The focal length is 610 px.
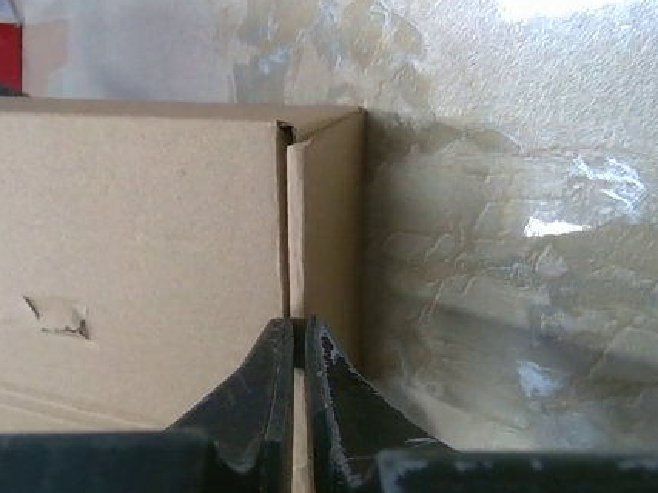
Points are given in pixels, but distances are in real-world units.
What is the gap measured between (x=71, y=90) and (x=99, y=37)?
0.084m

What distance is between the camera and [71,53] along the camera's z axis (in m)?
0.400

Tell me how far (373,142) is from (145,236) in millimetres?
69

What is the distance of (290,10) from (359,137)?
2.13 inches

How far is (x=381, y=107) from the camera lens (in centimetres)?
16.9

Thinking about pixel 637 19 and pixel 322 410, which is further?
pixel 637 19

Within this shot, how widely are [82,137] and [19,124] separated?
22 mm

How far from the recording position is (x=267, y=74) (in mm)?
212

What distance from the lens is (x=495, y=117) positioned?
140mm

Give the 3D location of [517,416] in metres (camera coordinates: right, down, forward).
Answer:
(0.047, 0.043, 0.152)

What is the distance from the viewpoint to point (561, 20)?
4.82 inches

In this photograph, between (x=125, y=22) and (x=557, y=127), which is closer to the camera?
(x=557, y=127)

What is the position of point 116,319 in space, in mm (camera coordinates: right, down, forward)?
(-62, 21, 175)

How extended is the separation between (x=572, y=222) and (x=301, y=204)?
58 mm

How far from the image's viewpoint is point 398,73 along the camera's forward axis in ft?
0.529

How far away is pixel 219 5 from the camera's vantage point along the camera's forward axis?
0.229 m

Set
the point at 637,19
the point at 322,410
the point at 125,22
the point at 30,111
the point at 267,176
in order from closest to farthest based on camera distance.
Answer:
the point at 322,410
the point at 637,19
the point at 267,176
the point at 30,111
the point at 125,22

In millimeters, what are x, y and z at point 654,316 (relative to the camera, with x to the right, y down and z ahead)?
(63, 14, 119)

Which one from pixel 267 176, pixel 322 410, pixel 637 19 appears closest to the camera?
pixel 322 410

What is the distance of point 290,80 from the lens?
0.201 metres

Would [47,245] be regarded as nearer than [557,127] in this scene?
No

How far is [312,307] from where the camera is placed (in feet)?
0.497

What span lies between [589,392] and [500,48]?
0.256ft
